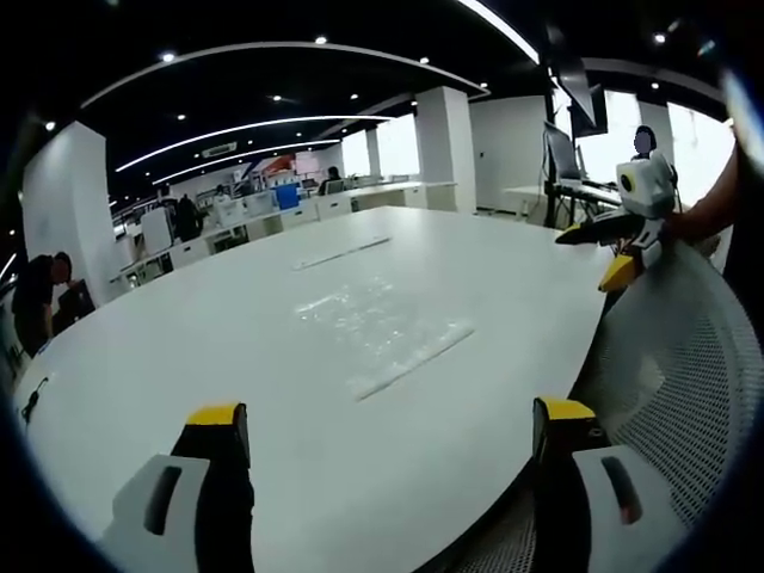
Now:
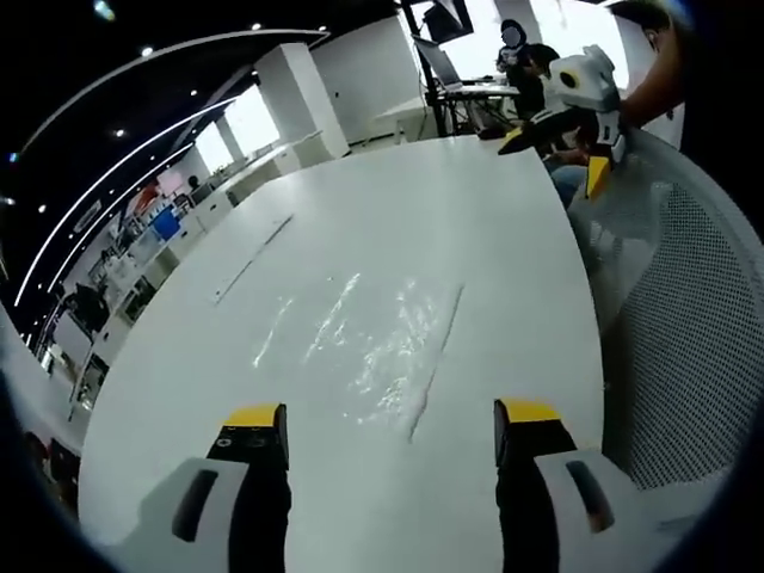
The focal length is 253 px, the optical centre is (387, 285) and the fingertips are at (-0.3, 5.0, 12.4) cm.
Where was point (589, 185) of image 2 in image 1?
[606, 277]
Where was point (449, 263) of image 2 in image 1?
[477, 312]
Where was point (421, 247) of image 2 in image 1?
[465, 295]
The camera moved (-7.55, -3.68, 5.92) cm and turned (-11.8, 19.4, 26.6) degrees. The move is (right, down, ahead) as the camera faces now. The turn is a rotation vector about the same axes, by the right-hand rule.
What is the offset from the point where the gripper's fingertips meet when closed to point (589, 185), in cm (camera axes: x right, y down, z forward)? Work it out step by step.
Match in image 1: (606, 277)
Lens distortion: too large to triangulate
Depth by eye: about 16.6 cm
Right of the camera: about 18.8 cm
Down from the camera: about -9.4 cm
Offset = (right, down, depth) - fingertips = (18.8, -9.4, 16.6) - (-0.3, 5.0, 12.4) = (19.1, -14.4, 4.2) cm
Is that point where the fingertips would close? no
